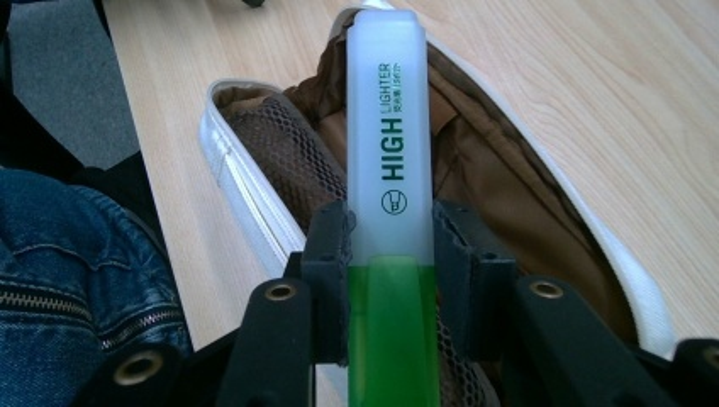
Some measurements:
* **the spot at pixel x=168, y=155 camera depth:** 26.7 cm
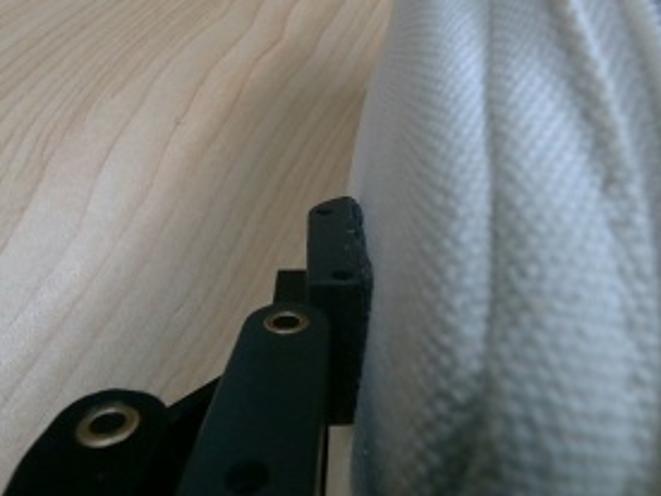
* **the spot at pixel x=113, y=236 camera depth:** 16.0 cm
